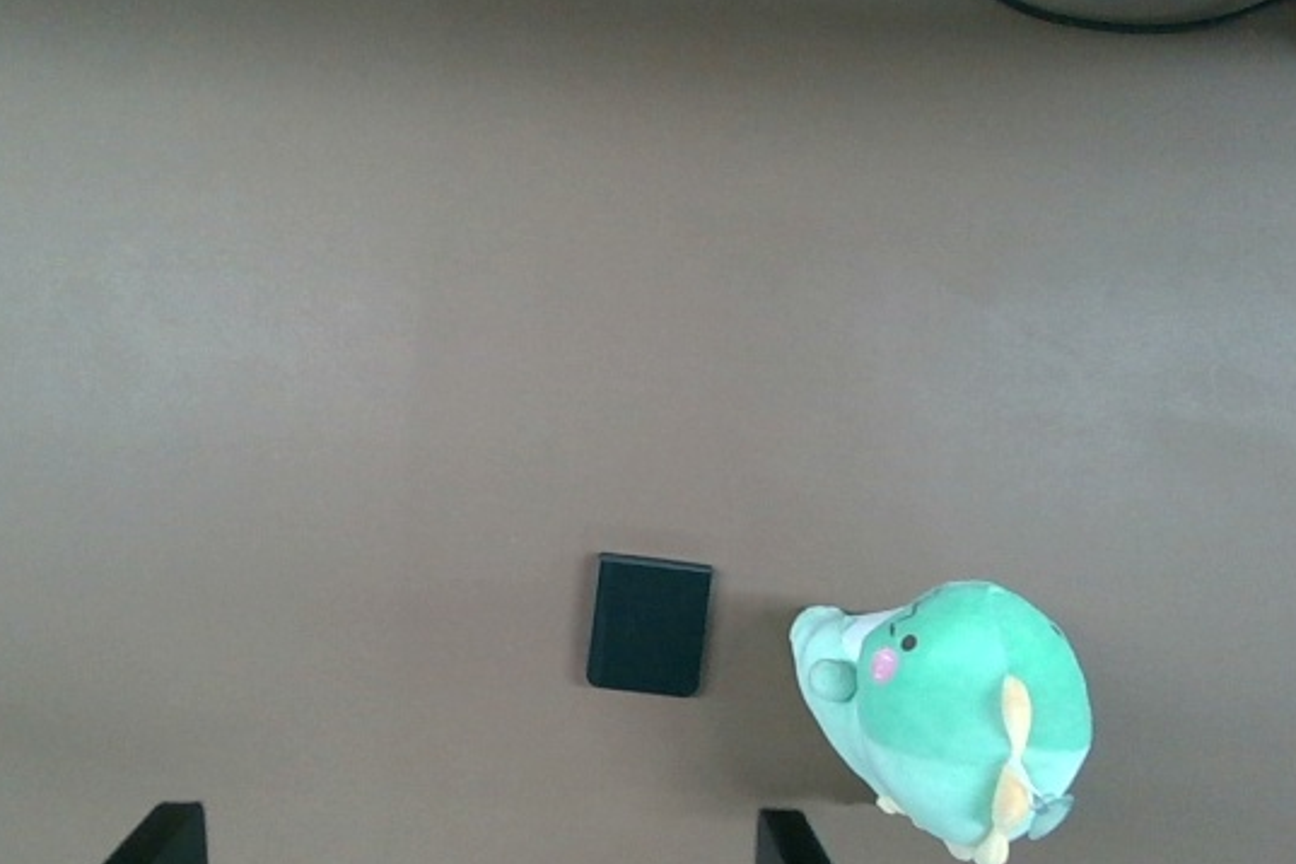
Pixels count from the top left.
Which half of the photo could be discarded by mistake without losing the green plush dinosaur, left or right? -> left
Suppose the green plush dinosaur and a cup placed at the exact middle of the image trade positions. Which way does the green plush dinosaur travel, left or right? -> left
